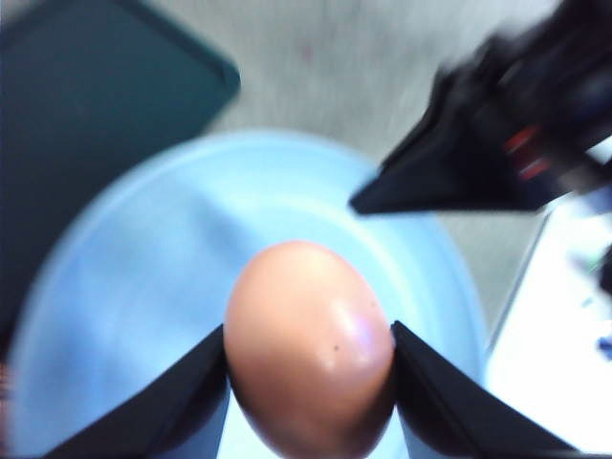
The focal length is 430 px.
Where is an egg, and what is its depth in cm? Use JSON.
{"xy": [309, 343], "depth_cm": 8.3}
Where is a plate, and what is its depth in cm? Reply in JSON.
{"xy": [132, 287], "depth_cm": 19.3}
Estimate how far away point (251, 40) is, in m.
0.369
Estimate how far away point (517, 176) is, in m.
0.187
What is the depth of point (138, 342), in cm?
19.1
